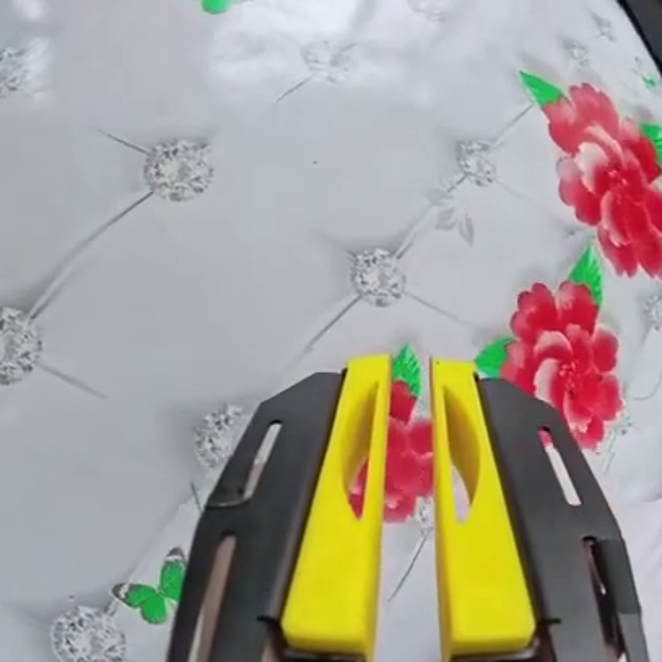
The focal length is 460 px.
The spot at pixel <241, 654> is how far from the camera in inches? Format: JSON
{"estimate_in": 2.2}
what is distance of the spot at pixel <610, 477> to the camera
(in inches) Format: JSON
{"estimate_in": 12.5}
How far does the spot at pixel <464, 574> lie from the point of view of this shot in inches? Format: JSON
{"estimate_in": 2.5}
